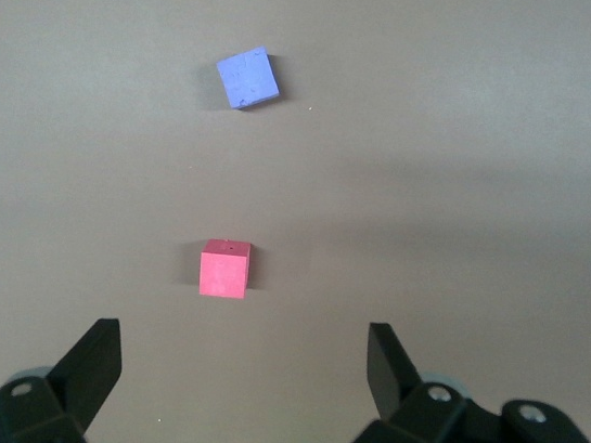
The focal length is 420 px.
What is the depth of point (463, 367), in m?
0.627
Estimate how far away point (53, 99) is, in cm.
57.2
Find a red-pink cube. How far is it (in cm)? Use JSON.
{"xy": [222, 258], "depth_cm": 54.4}
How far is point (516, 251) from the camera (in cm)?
59.5
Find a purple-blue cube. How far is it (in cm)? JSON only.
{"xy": [244, 72], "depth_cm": 50.5}
